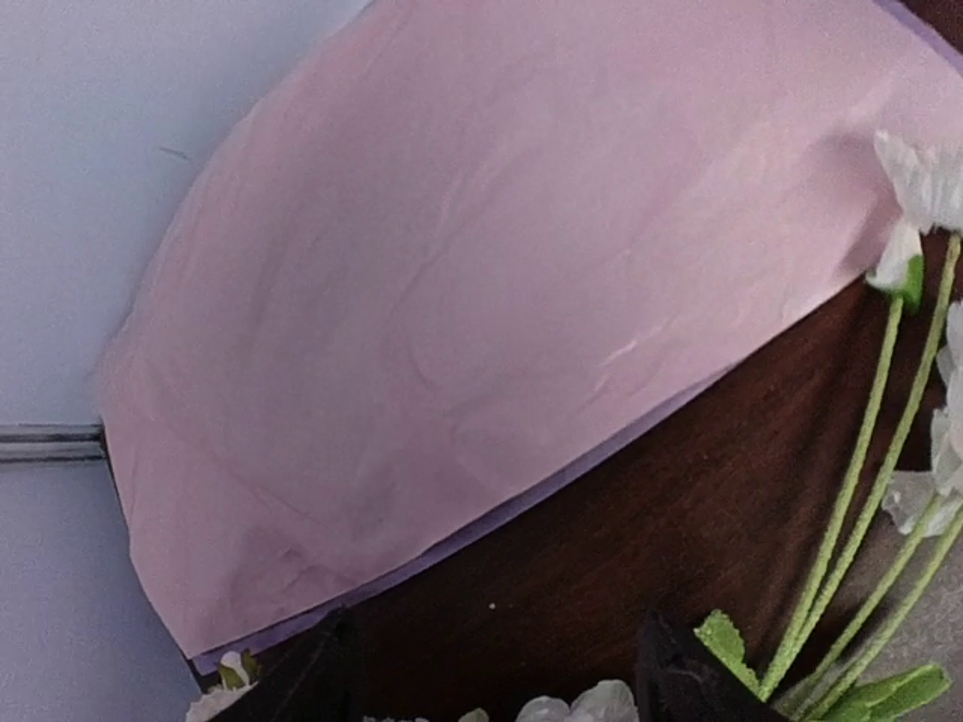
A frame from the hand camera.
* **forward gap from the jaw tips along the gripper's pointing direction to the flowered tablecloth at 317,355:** not in this picture
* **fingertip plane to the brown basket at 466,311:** no brown basket in view
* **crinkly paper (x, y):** 482,301
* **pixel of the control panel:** not in frame
